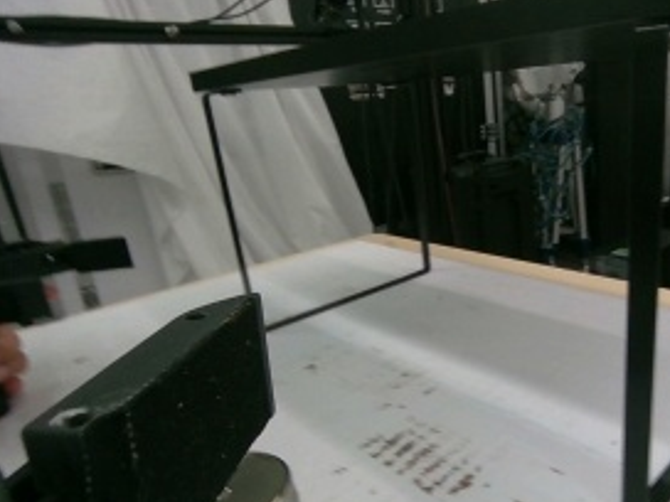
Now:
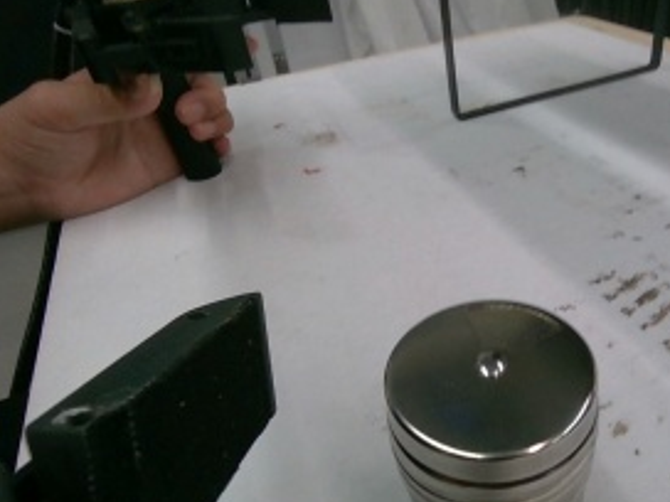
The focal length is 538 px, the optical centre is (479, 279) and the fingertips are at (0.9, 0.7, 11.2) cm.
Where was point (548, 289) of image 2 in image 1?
[325, 458]
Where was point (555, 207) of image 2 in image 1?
[338, 393]
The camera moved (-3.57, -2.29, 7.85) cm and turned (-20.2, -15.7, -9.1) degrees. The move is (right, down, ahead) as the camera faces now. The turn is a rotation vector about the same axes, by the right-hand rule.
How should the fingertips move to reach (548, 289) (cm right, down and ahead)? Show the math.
Match in image 1: (325, 458)
Lens distortion: small
Corrected for the turn = (325, 458) rotated by (20.2, 15.7, 9.1) degrees = (471, 246)
Disparity in x = 471 - 548 = -77 px
Pixels from centre = 471 - 479 = -8 px
Depth = (focal length * move right - pixels from centre * move ahead) / disparity = (538 * (-3.57) - (-8) * 7.85) / (-77) = (-1920.66 - (-62.8)) / (-77) = -1857.86 / (-77) = 24.1 cm
Right of the camera = (x - centre x) * depth / focal length = (548 - 479) * 24.1 / 538 = 3.1 cm
Down from the camera = (y - centre y) * depth / focal length = (289 - 279) * 24.1 / 538 = 0.4 cm
Offset = (right, down, depth) - fingertips = (3.1, 0.4, 24.1) - (0.9, 0.7, 11.2) = (2.2, -0.3, 12.9) cm
Between the fingers? no
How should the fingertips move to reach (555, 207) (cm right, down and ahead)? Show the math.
Match in image 1: (338, 393)
Lens distortion: small
Corrected for the turn = (338, 393) rotated by (20.2, 15.7, 9.1) degrees = (489, 189)
Disparity in x = 489 - 555 = -66 px
Pixels from centre = 489 - 479 = 10 px
Depth = (focal length * move right - pixels from centre * move ahead) / disparity = (538 * (-3.57) - 10 * 7.85) / (-66) = (-1920.66 - 78.5) / (-66) = -1999.16 / (-66) = 30.3 cm
Right of the camera = (x - centre x) * depth / focal length = (555 - 479) * 30.3 / 538 = 4.3 cm
Down from the camera = (y - centre y) * depth / focal length = (207 - 279) * 30.3 / 538 = -4.1 cm
Offset = (right, down, depth) - fingertips = (4.3, -4.1, 30.3) - (0.9, 0.7, 11.2) = (3.4, -4.8, 19.1) cm
Between the fingers? no
